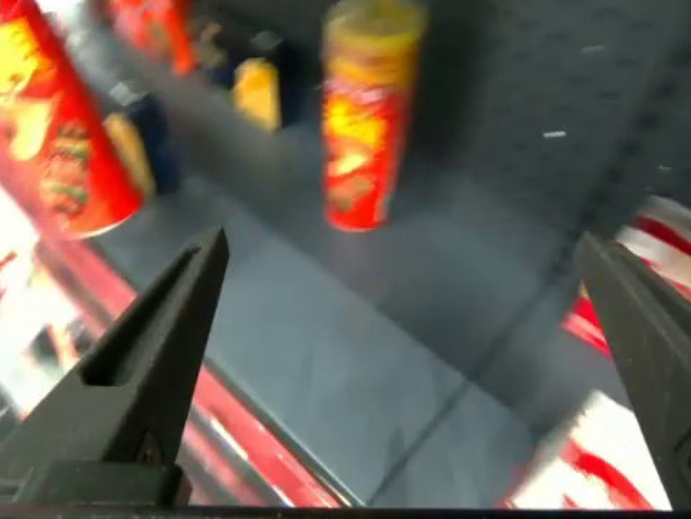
### Give the depth of the upright can at (367, 116) relative to the camera. Measure in millimeters. A rough figure will do. Return JSON.
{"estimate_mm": 389}

### Need to know the nearer one: the spot at (220, 185) or the spot at (238, 353). Return JSON.
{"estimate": "spot at (238, 353)"}

### how far away is the spot at (657, 180) from the upright can at (367, 116)
Measure in millimeters. A rough figure will do. Return JSON.
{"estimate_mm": 229}

### Is the spot at (493, 216) nearer to the point the photo was taken from than the spot at (598, 276)? Return JSON.
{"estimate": false}

### What's the distance from my viewpoint to the spot at (615, 186)? Measure in millimeters. A rough figure will do. Return JSON.
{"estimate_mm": 365}

